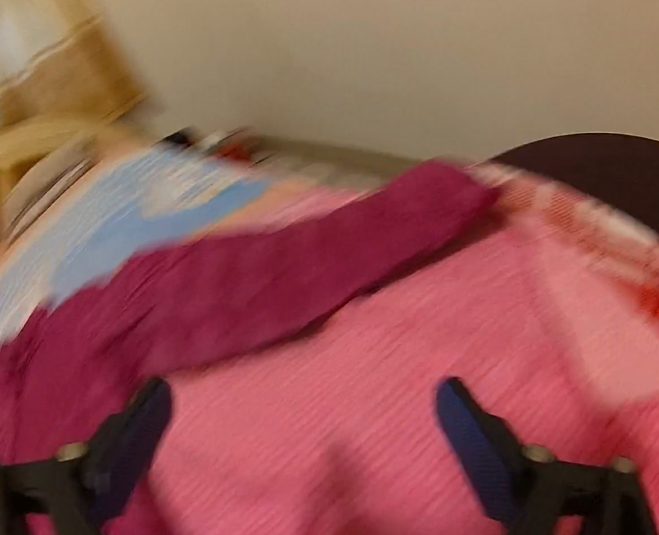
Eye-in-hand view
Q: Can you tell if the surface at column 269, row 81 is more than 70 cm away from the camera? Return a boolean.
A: True
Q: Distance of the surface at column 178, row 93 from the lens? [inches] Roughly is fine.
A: Looks like 66 in.
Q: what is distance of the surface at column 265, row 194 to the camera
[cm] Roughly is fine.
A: Around 45 cm.
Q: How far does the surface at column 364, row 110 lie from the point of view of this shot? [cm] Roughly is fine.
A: The camera is 132 cm from the surface at column 364, row 110.
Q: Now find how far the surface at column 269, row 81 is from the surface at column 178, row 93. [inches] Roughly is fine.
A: Close to 23 in.
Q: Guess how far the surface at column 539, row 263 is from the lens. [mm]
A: Its depth is about 208 mm.
